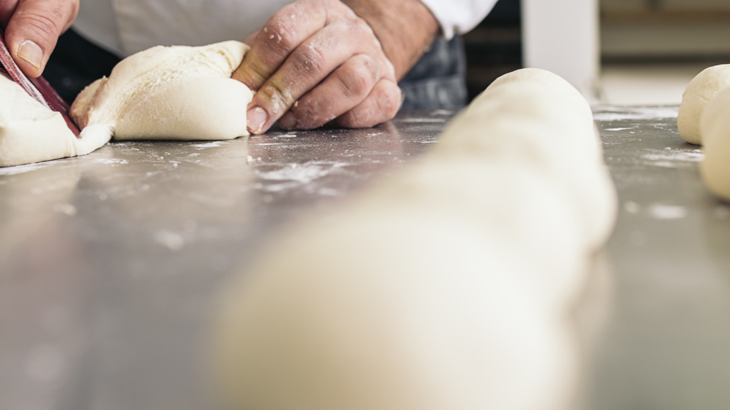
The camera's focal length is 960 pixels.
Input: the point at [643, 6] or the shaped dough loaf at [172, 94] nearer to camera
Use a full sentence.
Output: Of the point at [643, 6] and the shaped dough loaf at [172, 94], the camera is closer to the shaped dough loaf at [172, 94].
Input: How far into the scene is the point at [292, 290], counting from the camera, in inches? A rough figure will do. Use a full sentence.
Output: Seen from the camera, the point at [292, 290] lies at a depth of 13 in.
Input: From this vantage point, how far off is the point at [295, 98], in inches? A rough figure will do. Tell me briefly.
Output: The depth of the point at [295, 98] is 30 in.
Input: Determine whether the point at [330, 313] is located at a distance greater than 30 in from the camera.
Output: No.
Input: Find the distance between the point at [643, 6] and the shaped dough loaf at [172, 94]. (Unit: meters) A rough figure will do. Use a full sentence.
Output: distance from the point at [643, 6] to the shaped dough loaf at [172, 94] is roughly 0.92 m
